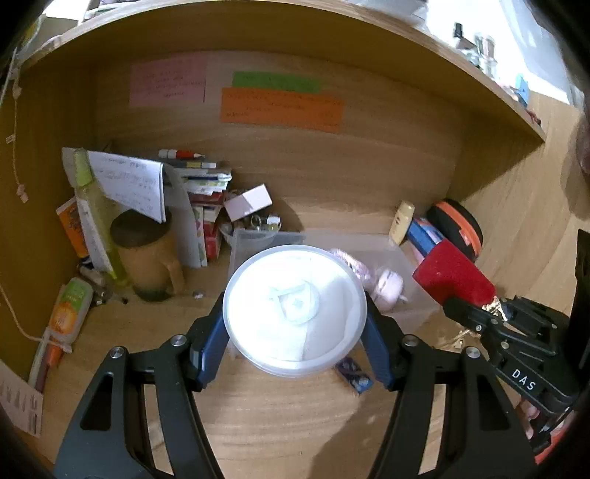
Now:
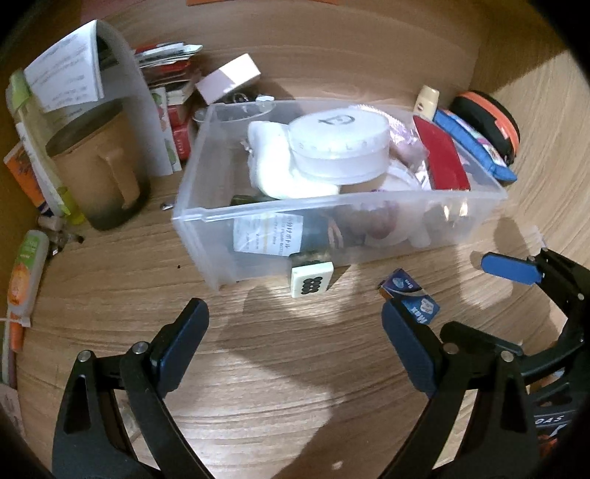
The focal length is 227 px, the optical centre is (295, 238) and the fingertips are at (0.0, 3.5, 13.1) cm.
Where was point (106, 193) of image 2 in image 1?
[156, 281]
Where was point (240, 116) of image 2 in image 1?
[254, 237]
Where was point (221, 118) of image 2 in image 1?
[241, 239]
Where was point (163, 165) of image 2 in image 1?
[194, 260]
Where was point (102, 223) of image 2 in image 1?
[147, 296]
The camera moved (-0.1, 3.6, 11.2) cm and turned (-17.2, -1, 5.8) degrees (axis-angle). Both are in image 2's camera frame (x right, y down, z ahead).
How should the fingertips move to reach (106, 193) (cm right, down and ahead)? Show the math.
In image 1: (156, 281)
Lens distortion: too large to triangulate
Estimated depth ~ 14.9 cm
Right of the camera ~ -17.1 cm
Down from the camera ~ -4.1 cm
Offset = (right, down, depth) - fingertips = (-17.1, -4.1, 14.9) - (0.0, 3.5, 13.1) = (-17.1, -7.6, 1.8) cm
Would the fingertips close on that exact spot? no
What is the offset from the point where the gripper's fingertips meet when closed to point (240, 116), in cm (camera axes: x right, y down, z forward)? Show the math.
In image 1: (254, 237)
Lens distortion: too large to triangulate
Estimated depth ~ 20.3 cm
Right of the camera ~ -5.6 cm
Down from the camera ~ -12.5 cm
Offset = (right, down, depth) - fingertips = (-5.6, -12.5, 20.3) - (0.0, 3.5, 13.1) = (-5.6, -16.0, 7.2) cm
Would the fingertips close on that exact spot? no
